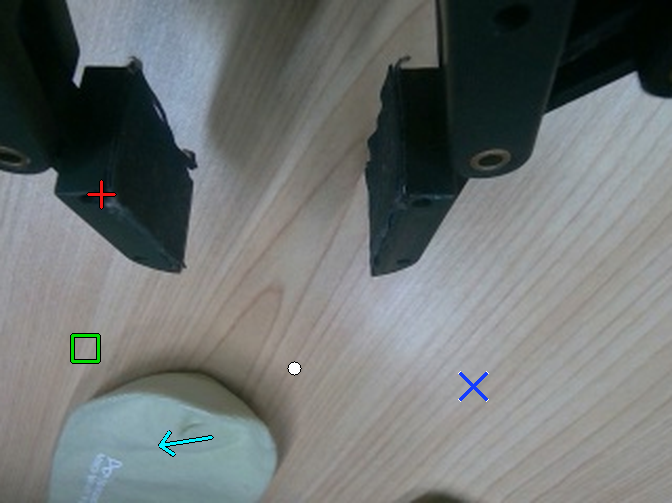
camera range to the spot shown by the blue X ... 0.15 m
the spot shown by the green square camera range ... 0.15 m
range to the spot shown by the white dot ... 0.15 m
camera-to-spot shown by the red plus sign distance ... 0.07 m
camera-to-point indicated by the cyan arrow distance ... 0.16 m
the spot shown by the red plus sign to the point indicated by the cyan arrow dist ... 0.13 m
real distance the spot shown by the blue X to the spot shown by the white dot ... 0.06 m
